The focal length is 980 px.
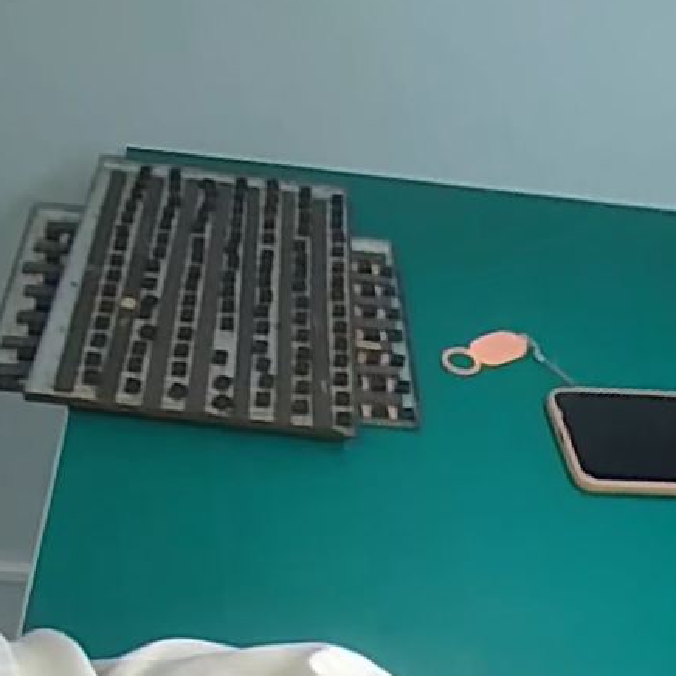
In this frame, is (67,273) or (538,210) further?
(538,210)

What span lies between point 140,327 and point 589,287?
0.46 metres

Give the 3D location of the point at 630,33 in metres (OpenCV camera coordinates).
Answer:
(0.171, -0.179, 0.614)

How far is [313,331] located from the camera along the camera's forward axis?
0.60 metres

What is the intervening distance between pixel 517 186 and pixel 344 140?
162 mm

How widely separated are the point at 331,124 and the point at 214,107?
77 millimetres

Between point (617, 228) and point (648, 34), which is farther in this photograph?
point (617, 228)

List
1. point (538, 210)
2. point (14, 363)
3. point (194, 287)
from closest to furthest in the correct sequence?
point (14, 363) → point (194, 287) → point (538, 210)

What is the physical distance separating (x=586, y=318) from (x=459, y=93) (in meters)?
0.35

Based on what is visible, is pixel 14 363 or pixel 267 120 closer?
pixel 14 363

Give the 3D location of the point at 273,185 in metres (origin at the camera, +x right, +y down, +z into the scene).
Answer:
(-0.047, -0.108, 0.706)

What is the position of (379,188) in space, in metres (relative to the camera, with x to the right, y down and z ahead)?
(0.031, -0.116, 0.785)

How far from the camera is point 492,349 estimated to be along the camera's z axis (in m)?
0.62

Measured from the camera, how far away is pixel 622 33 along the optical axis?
61.1 cm

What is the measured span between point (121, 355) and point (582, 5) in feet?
1.04

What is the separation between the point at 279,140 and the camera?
2.216 feet

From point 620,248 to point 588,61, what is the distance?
243 millimetres

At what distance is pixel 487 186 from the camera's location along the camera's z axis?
30.01 inches

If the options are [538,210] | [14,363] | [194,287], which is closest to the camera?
[14,363]

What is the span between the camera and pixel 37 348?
544 millimetres

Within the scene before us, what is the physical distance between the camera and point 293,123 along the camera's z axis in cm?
63.6

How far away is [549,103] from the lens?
0.66m

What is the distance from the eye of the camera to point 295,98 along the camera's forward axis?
0.59 metres
